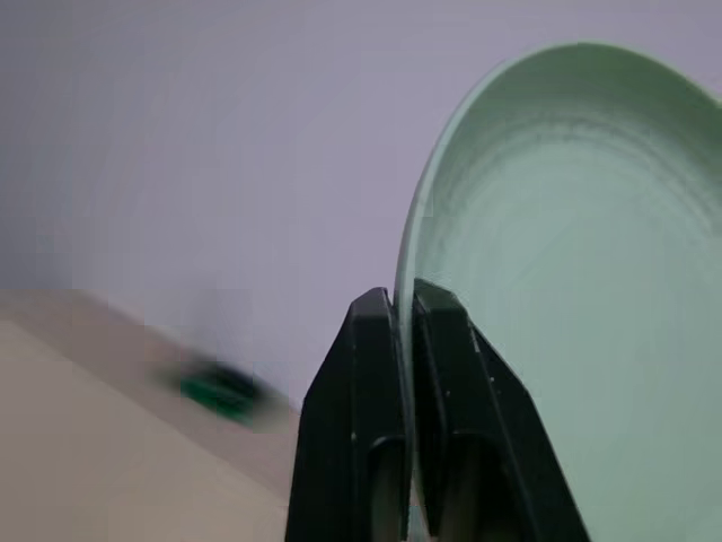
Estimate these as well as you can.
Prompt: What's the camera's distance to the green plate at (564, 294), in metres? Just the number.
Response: 0.130

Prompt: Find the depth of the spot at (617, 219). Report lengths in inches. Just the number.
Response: 5.8

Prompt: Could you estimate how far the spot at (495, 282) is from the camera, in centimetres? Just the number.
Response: 12.1

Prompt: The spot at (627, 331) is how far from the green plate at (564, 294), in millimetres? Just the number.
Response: 28

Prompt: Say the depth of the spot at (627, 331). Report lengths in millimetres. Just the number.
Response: 138

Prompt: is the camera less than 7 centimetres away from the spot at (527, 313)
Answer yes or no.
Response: no

